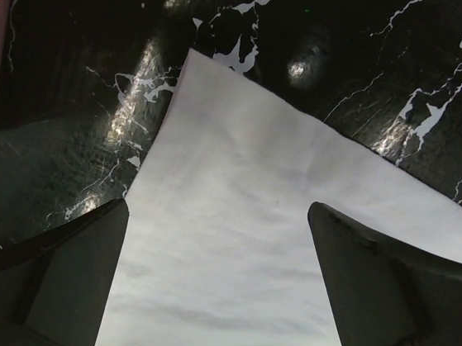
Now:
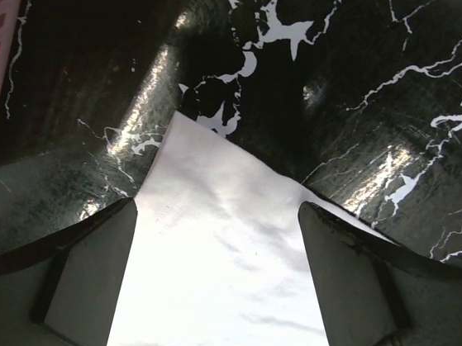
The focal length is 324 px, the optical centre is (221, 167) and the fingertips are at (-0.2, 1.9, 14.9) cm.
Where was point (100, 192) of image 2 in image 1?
[113, 148]
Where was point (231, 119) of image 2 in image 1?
[249, 54]
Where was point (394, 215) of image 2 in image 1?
[419, 151]
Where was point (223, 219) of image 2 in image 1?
[243, 166]
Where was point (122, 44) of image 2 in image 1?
out of view
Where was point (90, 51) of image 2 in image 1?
out of view
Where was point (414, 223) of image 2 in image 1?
[440, 158]
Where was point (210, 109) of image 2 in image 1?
[226, 45]
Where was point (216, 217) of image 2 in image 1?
[235, 165]
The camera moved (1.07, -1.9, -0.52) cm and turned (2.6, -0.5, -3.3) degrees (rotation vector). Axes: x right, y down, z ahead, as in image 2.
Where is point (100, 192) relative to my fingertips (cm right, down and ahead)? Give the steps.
Same point in image 1: (113, 148)
Lens distortion: small
With the camera's turn undone = (113, 148) rotated by (-2.6, 0.5, 3.3) degrees = (117, 157)
Shift in y = 157 - 192 = -35 px
Pixels from centre = 157 - 167 = -10 px
Depth = (focal length * move down - pixels from centre * move ahead) / shift = (324 * (-1.9) - (-10) * (-0.52)) / (-35) = (-615.6 - 5.2) / (-35) = -620.8 / (-35) = 17.7 cm
Right of the camera = (x - centre x) * depth / focal length = (100 - 221) * 17.7 / 324 = -6.6 cm
Down from the camera = (y - centre y) * depth / focal length = (192 - 167) * 17.7 / 324 = 1.4 cm
Offset = (right, down, depth) - fingertips = (-6.6, 1.4, 17.7) - (-0.2, 1.9, 14.9) = (-6.4, -0.5, 2.8) cm
Between the fingers? no
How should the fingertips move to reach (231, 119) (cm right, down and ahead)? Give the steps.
Same point in image 1: (249, 54)
Lens distortion: small
With the camera's turn undone = (249, 54) rotated by (-2.6, 0.5, 3.3) degrees = (257, 72)
Shift in y = 72 - 119 = -47 px
Pixels from centre = 72 - 167 = -95 px
Depth = (focal length * move down - pixels from centre * move ahead) / shift = (324 * (-1.9) - (-95) * (-0.52)) / (-47) = (-615.6 - 49.4) / (-47) = -665 / (-47) = 14.1 cm
Right of the camera = (x - centre x) * depth / focal length = (231 - 221) * 14.1 / 324 = 0.4 cm
Down from the camera = (y - centre y) * depth / focal length = (119 - 167) * 14.1 / 324 = -2.1 cm
Offset = (right, down, depth) - fingertips = (0.4, -2.1, 14.1) - (-0.2, 1.9, 14.9) = (0.6, -4.0, -0.8) cm
Between the fingers? no
